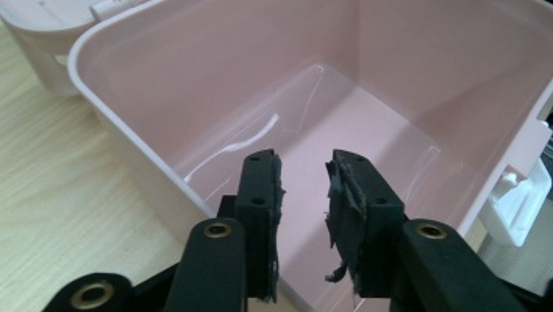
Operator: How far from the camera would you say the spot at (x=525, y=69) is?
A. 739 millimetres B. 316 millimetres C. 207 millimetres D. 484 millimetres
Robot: C
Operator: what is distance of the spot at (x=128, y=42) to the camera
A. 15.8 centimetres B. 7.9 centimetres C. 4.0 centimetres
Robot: A
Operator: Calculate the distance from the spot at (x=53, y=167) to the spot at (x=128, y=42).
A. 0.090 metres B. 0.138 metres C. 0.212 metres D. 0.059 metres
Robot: B
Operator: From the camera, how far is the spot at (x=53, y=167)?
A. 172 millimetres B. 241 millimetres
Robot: B
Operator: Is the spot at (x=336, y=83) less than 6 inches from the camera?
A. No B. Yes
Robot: A
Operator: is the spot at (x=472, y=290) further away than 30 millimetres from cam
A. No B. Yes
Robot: B
